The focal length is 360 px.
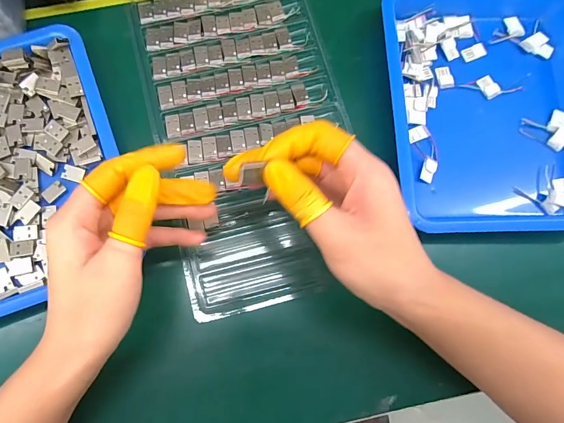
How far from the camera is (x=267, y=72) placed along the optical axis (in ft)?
1.052

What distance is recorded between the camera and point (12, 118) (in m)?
0.274

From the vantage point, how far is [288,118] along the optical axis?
315mm

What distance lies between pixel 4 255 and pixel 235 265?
17.9cm

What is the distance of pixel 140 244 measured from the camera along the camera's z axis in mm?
182

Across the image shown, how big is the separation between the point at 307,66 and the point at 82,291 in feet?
0.857

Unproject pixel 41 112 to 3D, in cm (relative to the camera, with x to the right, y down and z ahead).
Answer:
(-20.0, -8.3, 27.9)

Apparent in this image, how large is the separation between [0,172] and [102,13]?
167mm

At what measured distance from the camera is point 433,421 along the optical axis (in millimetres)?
1014

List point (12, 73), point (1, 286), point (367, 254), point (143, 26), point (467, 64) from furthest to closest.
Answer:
point (467, 64)
point (143, 26)
point (12, 73)
point (1, 286)
point (367, 254)

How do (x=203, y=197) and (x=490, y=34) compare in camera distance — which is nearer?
(x=203, y=197)

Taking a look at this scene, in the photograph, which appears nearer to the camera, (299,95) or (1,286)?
(1,286)

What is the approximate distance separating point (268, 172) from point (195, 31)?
0.644 ft

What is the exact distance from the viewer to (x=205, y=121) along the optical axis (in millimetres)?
302

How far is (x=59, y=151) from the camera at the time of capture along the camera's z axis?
0.903ft

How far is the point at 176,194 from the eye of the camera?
0.212 m

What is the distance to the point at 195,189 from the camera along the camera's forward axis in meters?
0.215

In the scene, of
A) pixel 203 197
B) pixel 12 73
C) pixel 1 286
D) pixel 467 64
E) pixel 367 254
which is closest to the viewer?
pixel 367 254

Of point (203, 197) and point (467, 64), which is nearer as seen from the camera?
point (203, 197)

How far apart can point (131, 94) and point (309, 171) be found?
7.27 inches

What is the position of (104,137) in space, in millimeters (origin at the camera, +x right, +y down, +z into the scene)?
(-140, -58, 268)

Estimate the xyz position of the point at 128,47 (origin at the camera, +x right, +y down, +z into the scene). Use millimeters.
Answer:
(-137, -145, 312)

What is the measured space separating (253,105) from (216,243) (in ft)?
0.402
